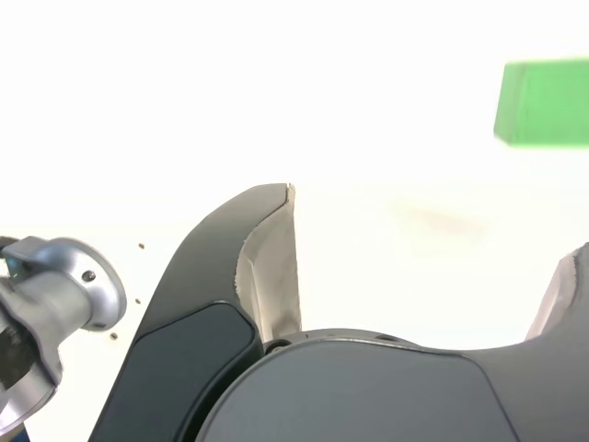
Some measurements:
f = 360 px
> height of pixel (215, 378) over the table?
19.7 cm
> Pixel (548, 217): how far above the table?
0.0 cm
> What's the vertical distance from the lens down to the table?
23.5 cm
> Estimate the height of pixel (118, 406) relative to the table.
20.4 cm
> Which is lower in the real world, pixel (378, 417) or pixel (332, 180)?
pixel (332, 180)
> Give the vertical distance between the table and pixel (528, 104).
4.0 cm
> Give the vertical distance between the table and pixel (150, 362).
19.7 cm
